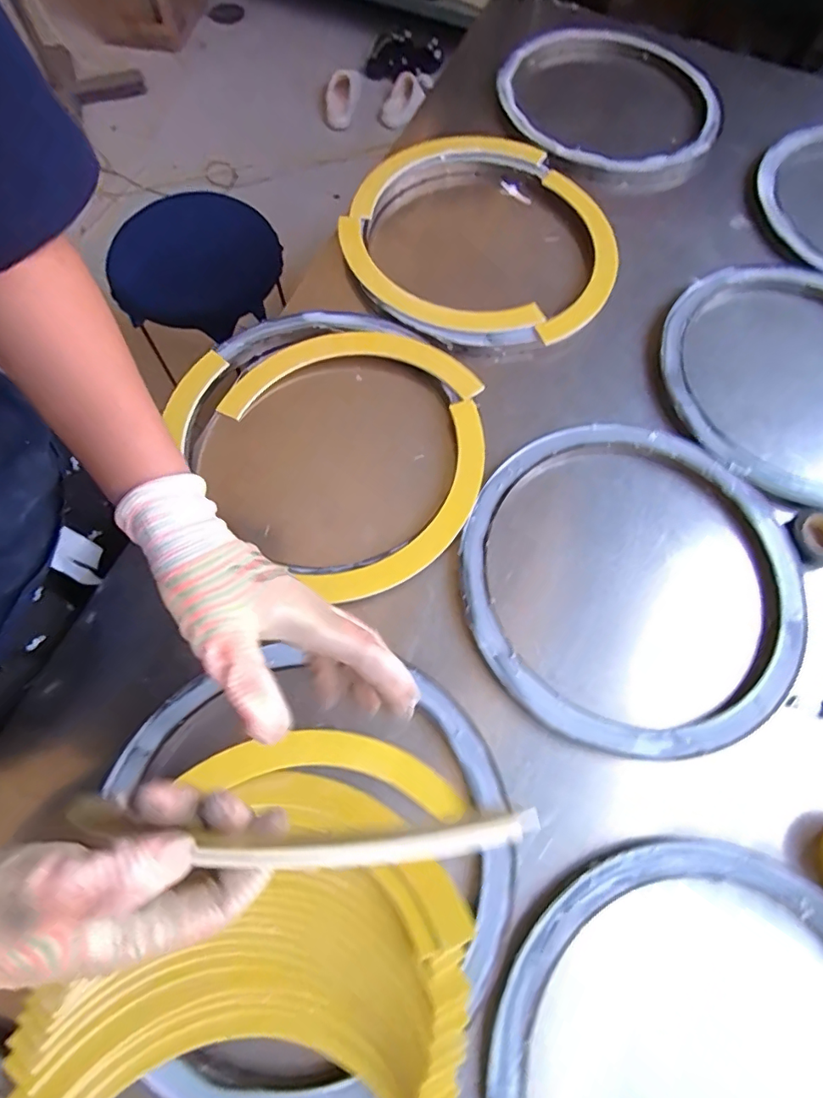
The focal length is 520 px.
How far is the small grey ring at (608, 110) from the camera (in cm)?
78.2
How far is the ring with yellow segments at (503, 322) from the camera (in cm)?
66.1
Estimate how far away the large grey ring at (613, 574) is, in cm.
51.5
